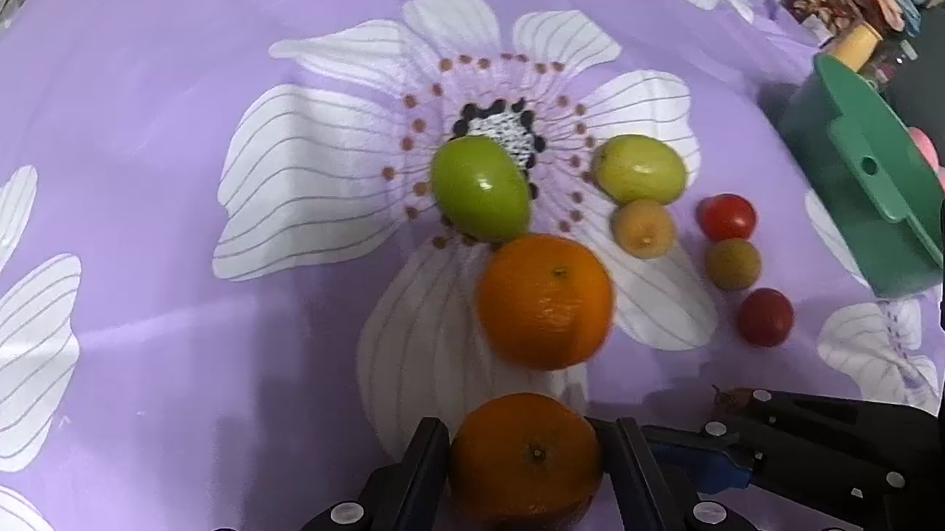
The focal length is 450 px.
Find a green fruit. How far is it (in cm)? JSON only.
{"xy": [480, 188], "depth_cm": 15.3}
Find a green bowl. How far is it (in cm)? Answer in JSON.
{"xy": [847, 138], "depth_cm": 19.5}
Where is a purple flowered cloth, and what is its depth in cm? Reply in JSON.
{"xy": [214, 283], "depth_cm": 10.9}
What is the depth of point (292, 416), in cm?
10.3
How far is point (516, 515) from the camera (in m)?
0.097
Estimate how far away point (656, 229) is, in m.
0.182
